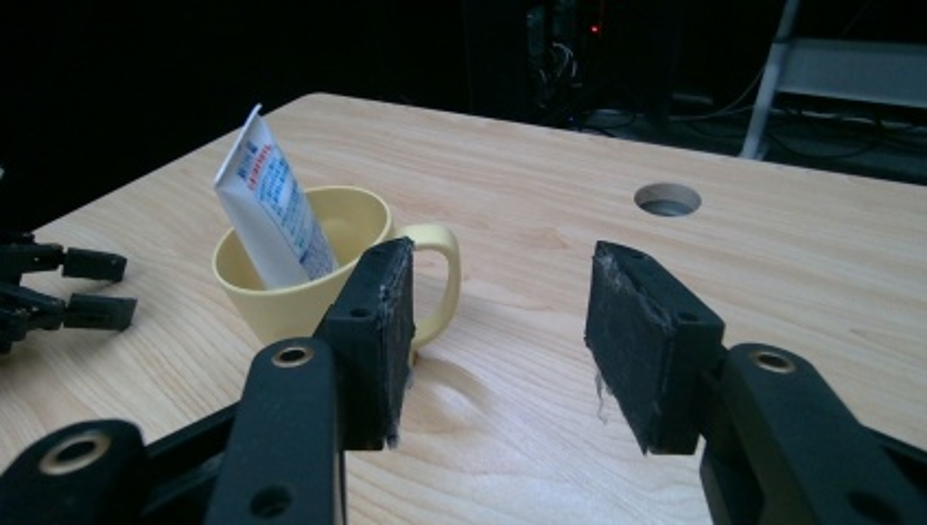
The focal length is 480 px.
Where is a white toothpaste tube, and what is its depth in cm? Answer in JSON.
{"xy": [278, 228], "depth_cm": 18.5}
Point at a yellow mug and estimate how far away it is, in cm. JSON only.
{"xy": [280, 311], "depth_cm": 20.4}
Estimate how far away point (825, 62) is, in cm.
128.5
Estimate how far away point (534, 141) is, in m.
0.484
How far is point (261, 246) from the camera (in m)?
0.184
